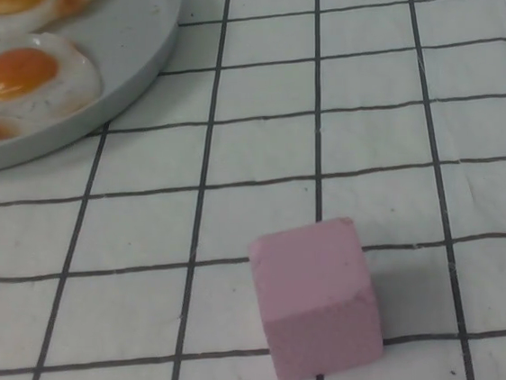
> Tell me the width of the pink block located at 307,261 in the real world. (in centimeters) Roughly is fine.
~3 cm.
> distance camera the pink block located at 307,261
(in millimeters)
~254 mm.
